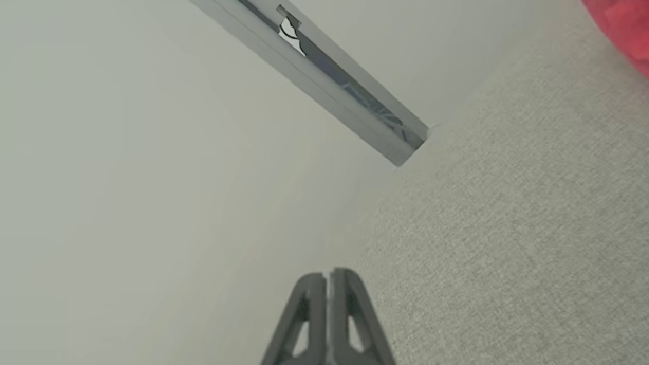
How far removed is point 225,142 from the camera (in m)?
0.721

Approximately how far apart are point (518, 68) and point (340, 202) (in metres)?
0.409

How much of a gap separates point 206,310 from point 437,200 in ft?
1.929

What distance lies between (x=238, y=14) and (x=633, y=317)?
1.920 feet

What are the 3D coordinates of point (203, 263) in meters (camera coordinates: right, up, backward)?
(-0.186, -0.125, -0.795)

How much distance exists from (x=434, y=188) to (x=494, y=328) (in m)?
0.142

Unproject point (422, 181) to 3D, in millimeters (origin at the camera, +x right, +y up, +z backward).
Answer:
(72, 1, -387)

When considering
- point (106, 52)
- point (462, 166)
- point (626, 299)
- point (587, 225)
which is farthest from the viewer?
point (106, 52)

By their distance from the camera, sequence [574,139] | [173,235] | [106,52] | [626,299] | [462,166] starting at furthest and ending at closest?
1. [173,235]
2. [106,52]
3. [462,166]
4. [574,139]
5. [626,299]

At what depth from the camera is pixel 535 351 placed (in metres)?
0.202

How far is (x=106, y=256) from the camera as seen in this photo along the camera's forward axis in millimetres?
787

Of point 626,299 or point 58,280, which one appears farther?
point 58,280

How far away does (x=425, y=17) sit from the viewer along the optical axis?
67.0cm

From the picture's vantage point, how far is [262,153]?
728 millimetres

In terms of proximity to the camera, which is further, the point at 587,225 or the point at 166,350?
the point at 166,350

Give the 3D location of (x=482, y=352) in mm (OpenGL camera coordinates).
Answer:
(70, -75, -224)

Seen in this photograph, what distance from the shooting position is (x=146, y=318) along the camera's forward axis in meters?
0.835

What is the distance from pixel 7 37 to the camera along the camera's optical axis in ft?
2.171

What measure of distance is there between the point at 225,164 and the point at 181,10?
201 millimetres

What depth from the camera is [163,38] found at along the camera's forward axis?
667mm

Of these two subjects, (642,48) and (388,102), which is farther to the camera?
(388,102)

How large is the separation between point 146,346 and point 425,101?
1.969 ft

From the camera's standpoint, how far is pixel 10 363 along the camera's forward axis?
87.0cm
